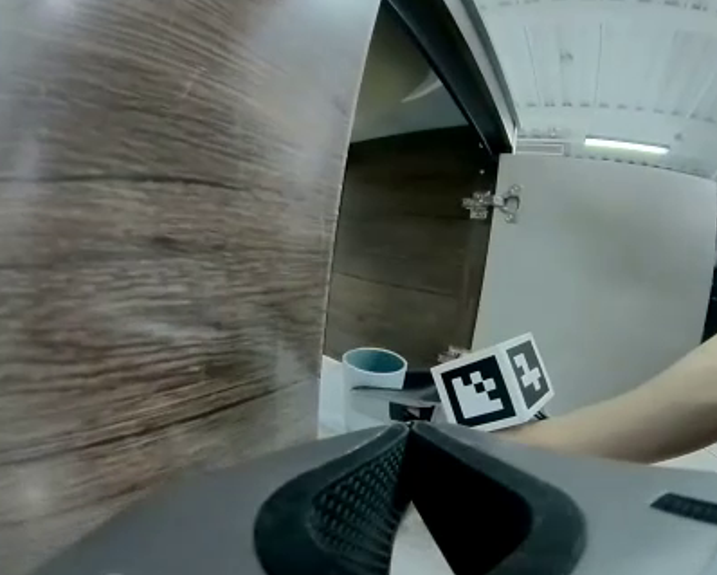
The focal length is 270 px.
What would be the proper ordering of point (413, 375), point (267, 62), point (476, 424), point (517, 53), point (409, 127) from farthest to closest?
point (517, 53) → point (409, 127) → point (413, 375) → point (476, 424) → point (267, 62)

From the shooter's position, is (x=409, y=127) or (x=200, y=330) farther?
(x=409, y=127)

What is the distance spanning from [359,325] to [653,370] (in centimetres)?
59.3

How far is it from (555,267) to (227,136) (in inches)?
17.47

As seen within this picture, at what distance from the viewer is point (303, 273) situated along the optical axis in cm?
13.4

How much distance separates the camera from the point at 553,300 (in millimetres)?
361

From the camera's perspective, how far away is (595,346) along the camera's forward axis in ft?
1.057

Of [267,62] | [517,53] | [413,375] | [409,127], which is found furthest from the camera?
[517,53]

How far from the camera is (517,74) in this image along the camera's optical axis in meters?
2.433

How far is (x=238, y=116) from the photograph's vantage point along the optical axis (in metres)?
0.095

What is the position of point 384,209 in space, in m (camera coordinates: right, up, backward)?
(0.056, 0.174, -0.594)

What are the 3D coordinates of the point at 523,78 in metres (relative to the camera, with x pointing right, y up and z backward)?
(1.900, 2.600, -2.466)

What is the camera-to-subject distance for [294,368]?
138 millimetres

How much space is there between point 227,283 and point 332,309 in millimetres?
616

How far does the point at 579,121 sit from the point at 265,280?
4375 mm

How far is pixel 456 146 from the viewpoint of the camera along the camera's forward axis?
47.1cm

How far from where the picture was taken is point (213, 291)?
0.335 ft

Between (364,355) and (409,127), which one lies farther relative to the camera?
(409,127)

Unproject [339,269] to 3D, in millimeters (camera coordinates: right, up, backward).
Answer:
(-48, 46, -695)

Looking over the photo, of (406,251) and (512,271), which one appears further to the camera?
(406,251)

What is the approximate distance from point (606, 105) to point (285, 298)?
176.27 inches

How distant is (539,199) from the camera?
366 millimetres

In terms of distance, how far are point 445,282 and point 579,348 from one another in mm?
263
